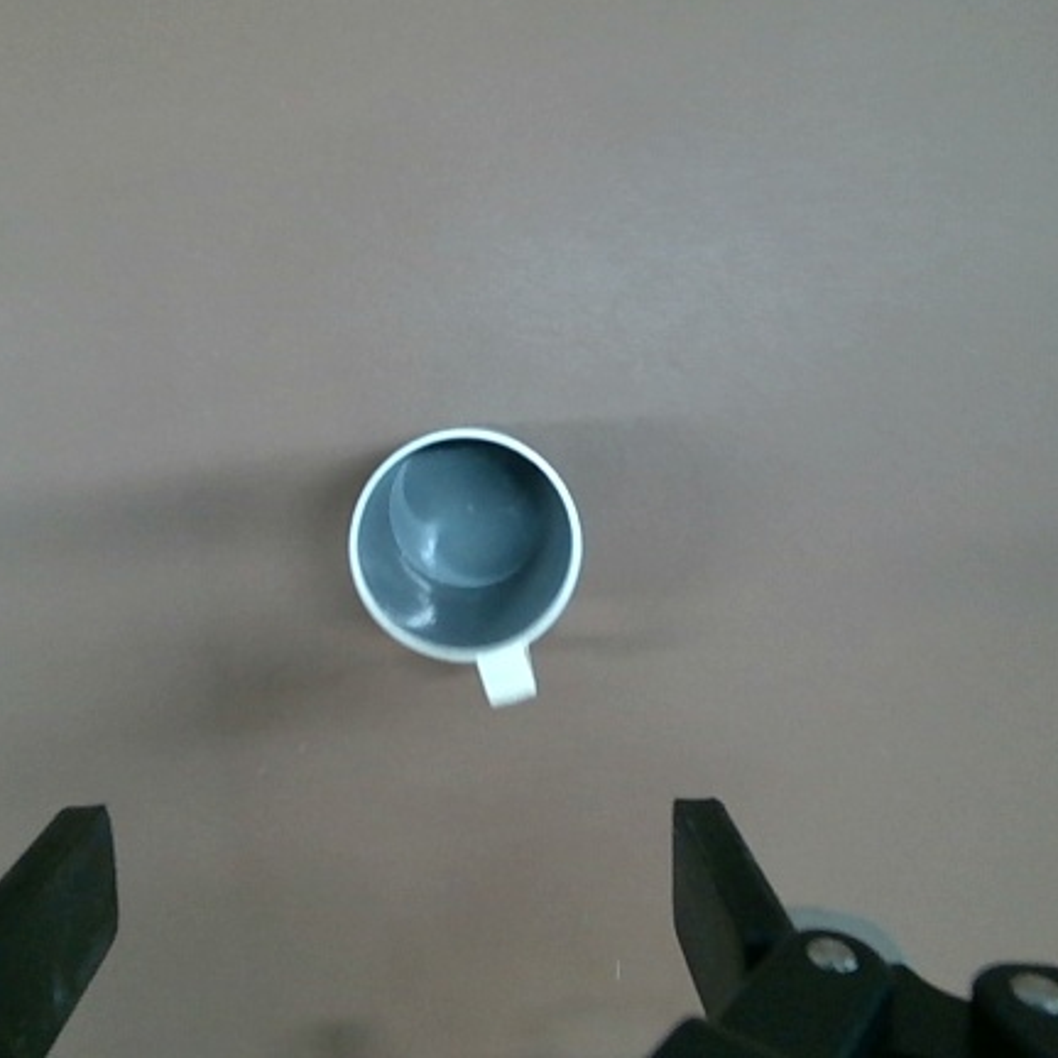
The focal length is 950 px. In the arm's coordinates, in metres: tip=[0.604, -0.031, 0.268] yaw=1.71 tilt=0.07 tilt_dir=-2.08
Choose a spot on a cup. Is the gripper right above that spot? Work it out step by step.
Cup: pixel (464, 542)
Where the gripper would land: (459, 560)
Gap right in the image: about 0.002 m
Gap up in the image: about 0.008 m
Image right, in the arm's axes = (cos(yaw), sin(yaw)) = (cos(1.71), sin(1.71)) = (-0.139, 0.990)
Image up, in the arm's axes = (-sin(yaw), cos(yaw)) = (-0.990, -0.139)
Move = gap right * image right + gap up * image up = 0.002 * (-0.139, 0.990) + 0.008 * (-0.990, -0.139) = (-0.008, 0.001) m
New position = tip + move = (0.604, -0.031) + (-0.008, 0.001) = (0.596, -0.030) m
Distance to move = sqrt((-0.008)^2 + 0.001^2) = 0.008 m
Lined up (within 0.02 m)? 0.008 < 0.02, so yes
